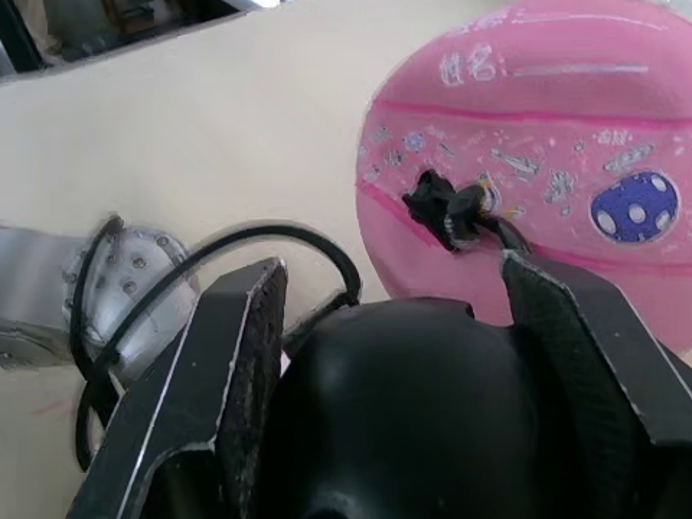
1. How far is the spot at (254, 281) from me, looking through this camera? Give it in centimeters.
8.0 cm
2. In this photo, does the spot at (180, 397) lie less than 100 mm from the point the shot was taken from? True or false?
True
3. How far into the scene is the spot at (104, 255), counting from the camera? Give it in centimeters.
24.3 cm
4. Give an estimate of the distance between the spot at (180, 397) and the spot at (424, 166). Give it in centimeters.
19.4 cm
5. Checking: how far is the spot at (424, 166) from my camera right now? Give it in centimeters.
24.1 cm
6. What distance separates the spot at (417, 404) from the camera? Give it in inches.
2.7 in
